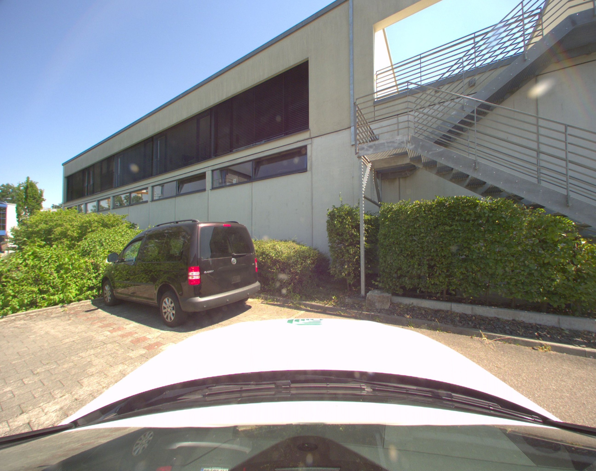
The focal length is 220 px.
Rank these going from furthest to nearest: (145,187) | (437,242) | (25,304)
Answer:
(145,187) > (25,304) > (437,242)

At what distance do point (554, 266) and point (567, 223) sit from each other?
66 cm

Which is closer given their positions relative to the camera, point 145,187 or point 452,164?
point 452,164

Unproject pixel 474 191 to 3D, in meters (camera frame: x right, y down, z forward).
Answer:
(3.56, -0.86, 4.61)

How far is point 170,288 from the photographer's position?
166 inches

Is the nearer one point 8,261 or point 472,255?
point 472,255

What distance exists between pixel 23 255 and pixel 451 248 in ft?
30.5

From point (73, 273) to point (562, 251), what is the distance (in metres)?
9.91

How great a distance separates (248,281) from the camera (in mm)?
4317

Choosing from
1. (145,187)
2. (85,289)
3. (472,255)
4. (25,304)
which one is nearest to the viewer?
(472,255)

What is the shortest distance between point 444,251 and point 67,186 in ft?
109

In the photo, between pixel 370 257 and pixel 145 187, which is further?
pixel 145 187

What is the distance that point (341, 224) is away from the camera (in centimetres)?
497

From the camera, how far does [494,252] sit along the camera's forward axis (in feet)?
11.9

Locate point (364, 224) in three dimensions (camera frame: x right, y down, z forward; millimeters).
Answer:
(1540, -234, 5507)

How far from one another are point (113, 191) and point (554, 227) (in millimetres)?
22300

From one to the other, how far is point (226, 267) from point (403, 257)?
11.0ft

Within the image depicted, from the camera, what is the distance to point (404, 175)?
6391mm

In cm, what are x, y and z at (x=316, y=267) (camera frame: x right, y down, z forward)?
(42, 93, 627)

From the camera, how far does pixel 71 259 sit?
5625 millimetres

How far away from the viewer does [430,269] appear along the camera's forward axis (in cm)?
419

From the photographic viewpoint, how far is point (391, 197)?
6.62 meters

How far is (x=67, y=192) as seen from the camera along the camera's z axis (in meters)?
22.9
